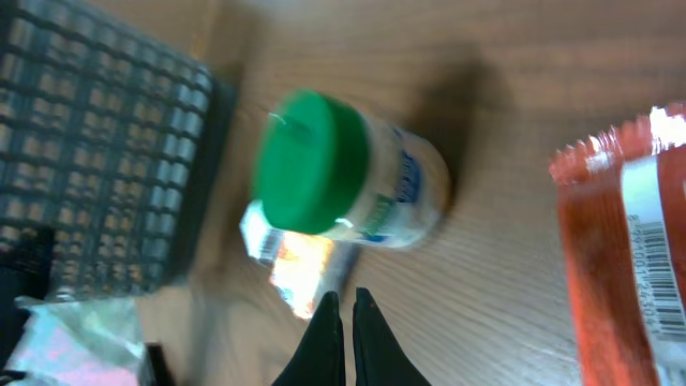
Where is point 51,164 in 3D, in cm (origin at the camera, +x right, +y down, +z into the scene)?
(-32.2, -3.0, 38.5)

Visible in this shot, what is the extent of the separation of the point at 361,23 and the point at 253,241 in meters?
0.208

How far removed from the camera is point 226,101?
50.1cm

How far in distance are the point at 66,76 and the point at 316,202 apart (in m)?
0.399

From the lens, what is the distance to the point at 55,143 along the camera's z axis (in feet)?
1.254

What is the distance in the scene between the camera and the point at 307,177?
14.1cm

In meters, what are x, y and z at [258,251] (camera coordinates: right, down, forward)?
(-0.070, 0.052, 0.299)

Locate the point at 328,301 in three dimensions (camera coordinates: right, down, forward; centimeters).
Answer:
(-0.3, 2.6, 8.3)

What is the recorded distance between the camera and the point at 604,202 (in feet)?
0.359

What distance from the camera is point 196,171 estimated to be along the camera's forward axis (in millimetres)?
493

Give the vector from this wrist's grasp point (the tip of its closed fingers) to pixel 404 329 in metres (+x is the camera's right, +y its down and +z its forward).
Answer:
(0.036, 0.041, 0.095)

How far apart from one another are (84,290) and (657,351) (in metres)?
0.541

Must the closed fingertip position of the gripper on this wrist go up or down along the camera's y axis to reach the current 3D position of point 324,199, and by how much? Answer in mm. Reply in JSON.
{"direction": "up", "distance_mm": 31}

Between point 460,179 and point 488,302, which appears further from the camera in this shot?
point 460,179

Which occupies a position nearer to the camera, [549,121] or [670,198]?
[670,198]

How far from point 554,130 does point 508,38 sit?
0.192 ft

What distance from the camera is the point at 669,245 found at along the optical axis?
0.301ft

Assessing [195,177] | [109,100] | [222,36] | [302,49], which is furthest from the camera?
[222,36]

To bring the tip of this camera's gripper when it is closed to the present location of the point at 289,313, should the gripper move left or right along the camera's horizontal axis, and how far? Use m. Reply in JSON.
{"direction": "left", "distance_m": 0.041}

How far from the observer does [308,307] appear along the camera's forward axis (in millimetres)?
225

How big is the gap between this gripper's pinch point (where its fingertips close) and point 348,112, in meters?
0.087

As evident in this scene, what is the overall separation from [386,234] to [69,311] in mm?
1006

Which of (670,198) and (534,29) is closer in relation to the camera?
(670,198)

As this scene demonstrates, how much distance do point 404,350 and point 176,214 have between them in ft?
1.329

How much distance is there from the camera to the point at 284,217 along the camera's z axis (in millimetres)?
149

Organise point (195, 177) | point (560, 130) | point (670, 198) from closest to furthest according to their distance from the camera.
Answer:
point (670, 198)
point (560, 130)
point (195, 177)

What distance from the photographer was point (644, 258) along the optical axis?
9.6cm
